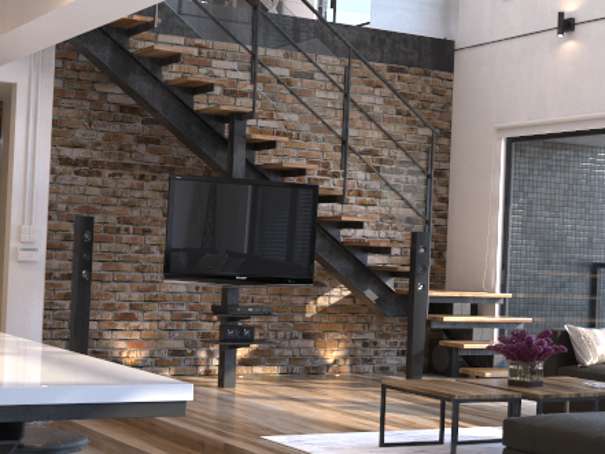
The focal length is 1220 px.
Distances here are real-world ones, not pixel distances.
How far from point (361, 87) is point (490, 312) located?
2.35 m

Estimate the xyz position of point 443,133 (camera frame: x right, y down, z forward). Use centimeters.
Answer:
(125, -83, 1079)

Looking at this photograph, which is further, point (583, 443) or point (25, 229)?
point (25, 229)

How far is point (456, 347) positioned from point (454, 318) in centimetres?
46

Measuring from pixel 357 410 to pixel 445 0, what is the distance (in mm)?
4376

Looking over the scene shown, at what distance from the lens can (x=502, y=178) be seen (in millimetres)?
10231

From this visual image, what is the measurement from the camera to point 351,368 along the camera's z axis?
10.3 m

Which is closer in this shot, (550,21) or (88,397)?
(88,397)

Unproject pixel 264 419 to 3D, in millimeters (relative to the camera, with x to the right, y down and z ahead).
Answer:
(-230, 1148, 7265)

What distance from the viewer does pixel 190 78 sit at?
8.56 metres

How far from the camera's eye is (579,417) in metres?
4.96

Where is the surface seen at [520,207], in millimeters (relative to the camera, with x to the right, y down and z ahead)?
(1800, -158, 10081)

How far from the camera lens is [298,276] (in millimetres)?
8962

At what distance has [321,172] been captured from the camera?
33.3 feet

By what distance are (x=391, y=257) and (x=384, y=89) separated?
1.44 metres

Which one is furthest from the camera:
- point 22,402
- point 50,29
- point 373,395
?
point 373,395

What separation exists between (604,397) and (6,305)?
452cm

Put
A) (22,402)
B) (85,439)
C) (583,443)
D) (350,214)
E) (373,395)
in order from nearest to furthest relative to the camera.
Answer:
(22,402), (85,439), (583,443), (373,395), (350,214)

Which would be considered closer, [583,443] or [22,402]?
[22,402]

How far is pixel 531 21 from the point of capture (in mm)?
9969

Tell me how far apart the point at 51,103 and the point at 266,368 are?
2753 millimetres

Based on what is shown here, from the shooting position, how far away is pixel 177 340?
31.2 ft

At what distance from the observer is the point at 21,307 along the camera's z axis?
8.88 metres
